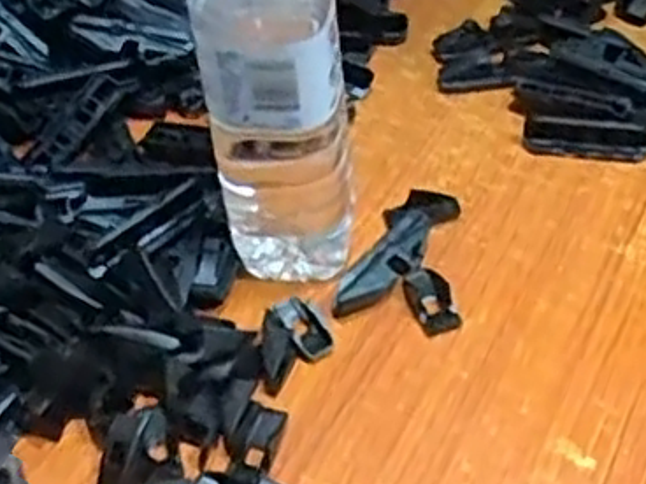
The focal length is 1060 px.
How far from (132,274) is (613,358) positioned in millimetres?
239

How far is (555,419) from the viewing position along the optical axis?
48.1 cm

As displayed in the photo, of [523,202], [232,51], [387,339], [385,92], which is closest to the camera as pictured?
[232,51]

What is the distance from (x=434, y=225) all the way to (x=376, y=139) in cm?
8.6

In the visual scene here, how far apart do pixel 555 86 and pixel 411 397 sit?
0.784 feet

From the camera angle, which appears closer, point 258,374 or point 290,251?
point 258,374

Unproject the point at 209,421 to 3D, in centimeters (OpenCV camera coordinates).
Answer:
(-5.0, 8.1, 48.8)

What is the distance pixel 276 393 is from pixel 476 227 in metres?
0.151

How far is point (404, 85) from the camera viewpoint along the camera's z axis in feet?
2.228

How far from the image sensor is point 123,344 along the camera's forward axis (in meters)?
0.514

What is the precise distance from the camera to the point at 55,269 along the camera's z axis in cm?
54.2

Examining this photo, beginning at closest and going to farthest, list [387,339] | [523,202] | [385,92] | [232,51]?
1. [232,51]
2. [387,339]
3. [523,202]
4. [385,92]

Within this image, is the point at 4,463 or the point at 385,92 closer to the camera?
the point at 4,463

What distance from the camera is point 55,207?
590 millimetres

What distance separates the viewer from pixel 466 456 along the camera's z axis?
47.3 centimetres

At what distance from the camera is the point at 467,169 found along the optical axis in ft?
2.011

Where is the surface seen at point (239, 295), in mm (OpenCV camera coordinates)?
(-43, 28, 565)

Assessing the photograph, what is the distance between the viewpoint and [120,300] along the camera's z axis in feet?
1.750

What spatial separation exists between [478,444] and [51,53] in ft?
1.232

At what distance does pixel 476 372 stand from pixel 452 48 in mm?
269

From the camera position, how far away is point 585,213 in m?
0.573

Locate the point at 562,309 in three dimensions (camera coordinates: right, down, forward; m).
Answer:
(0.121, 0.034, 0.529)

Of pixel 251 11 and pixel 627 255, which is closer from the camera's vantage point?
pixel 251 11
